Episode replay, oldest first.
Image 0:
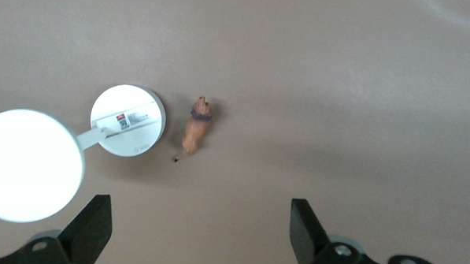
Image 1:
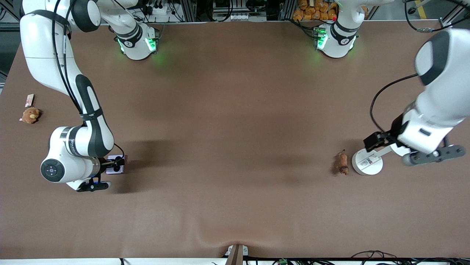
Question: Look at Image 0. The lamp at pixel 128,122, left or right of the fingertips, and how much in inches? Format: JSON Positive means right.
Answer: {"right_in": -6}

